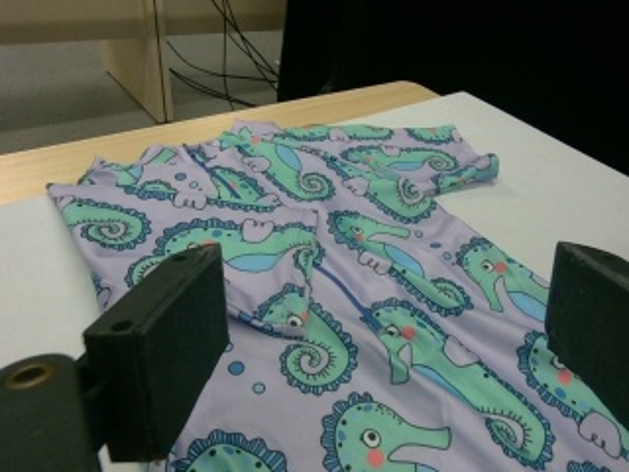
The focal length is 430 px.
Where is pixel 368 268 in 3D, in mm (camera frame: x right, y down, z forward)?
(37, 22, 282)

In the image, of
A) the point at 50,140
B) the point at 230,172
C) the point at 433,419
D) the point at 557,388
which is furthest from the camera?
the point at 50,140

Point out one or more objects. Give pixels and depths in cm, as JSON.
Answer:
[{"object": "onesie", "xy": [370, 295], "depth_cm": 26.7}]

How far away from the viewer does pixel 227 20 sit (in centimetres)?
163.6

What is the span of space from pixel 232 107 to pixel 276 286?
5.861 ft

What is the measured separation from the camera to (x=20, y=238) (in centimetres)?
27.8

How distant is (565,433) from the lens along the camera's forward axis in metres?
0.212

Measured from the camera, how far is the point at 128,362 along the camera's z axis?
6.8 cm

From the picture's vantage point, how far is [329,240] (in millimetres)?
301

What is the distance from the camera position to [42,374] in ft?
0.223

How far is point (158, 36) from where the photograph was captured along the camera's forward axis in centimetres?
153.8

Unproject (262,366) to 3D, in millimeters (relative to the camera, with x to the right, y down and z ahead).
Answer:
(-27, 69, 227)

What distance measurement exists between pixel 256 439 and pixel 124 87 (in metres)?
2.065

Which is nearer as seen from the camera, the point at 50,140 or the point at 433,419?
the point at 433,419

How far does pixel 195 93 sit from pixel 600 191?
1.854m

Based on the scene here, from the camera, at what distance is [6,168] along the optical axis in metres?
0.365

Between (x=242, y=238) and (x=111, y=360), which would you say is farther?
(x=242, y=238)

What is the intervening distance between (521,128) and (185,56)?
1.932 meters
